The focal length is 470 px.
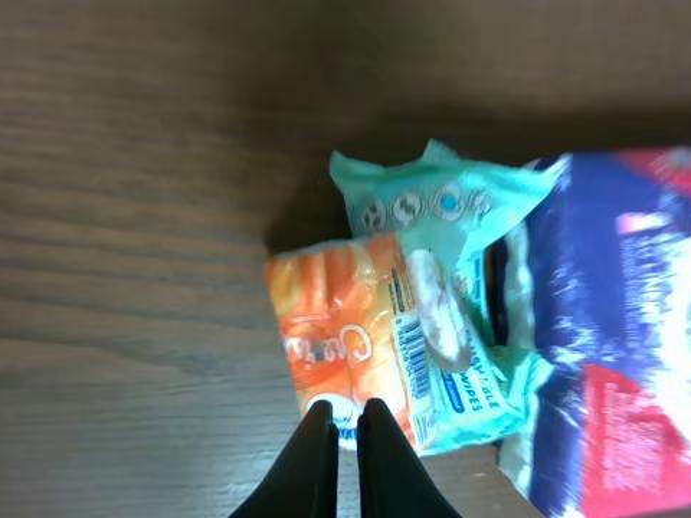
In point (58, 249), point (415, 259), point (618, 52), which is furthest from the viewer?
point (618, 52)

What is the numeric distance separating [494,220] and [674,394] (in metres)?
0.086

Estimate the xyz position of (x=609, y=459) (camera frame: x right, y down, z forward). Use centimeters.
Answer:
(9.1, 6.9, 15.9)

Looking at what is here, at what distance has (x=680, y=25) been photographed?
0.216 m

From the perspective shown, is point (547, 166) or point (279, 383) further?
point (279, 383)

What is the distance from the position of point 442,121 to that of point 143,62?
0.125m

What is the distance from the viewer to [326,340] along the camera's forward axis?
0.155m

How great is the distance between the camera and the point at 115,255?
0.613ft

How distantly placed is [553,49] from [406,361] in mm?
157

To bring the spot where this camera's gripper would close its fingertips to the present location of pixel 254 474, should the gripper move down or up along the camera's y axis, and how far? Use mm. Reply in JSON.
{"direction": "down", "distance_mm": 59}

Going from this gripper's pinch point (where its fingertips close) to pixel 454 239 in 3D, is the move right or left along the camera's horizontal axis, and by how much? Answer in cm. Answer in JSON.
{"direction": "right", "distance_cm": 3.7}

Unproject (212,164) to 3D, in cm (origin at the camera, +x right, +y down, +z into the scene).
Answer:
(-5.4, -3.8, 19.0)

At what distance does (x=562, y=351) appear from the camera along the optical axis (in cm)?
15.8

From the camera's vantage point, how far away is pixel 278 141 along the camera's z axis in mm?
194

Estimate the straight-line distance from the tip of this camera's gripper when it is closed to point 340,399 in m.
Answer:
0.063

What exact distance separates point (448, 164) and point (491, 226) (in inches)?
1.04

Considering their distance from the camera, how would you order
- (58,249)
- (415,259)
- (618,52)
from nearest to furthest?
(415,259)
(58,249)
(618,52)

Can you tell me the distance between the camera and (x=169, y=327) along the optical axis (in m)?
0.191

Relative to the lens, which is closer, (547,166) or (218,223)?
(547,166)

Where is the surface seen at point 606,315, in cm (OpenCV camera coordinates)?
(8.8, 1.9, 15.7)

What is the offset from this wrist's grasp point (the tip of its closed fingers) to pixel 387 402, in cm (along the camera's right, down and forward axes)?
(1.5, 1.3, 5.6)

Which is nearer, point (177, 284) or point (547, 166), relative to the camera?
point (547, 166)

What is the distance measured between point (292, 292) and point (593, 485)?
12.4cm

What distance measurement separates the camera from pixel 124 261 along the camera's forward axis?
18.7 centimetres

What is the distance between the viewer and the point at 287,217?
0.642ft

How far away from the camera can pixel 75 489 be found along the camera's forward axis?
190mm

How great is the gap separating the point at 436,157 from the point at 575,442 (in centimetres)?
11.0
